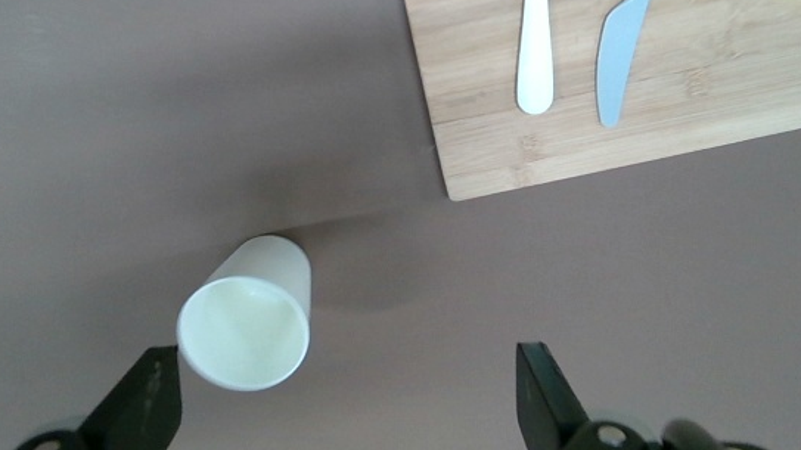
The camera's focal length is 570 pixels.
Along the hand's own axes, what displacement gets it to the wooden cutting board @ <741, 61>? Right by 236 millimeters / up by 90 millimeters / forward by 201 millimeters.
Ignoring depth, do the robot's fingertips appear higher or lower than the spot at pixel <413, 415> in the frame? Higher.
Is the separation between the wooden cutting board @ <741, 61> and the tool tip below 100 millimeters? No.
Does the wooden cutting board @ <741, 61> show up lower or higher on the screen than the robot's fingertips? Higher.
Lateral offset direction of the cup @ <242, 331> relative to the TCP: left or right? Left.
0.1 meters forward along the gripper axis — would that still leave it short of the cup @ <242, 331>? Yes.
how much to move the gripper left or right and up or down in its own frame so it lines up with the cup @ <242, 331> Left by 83 millimeters / down by 90 millimeters.
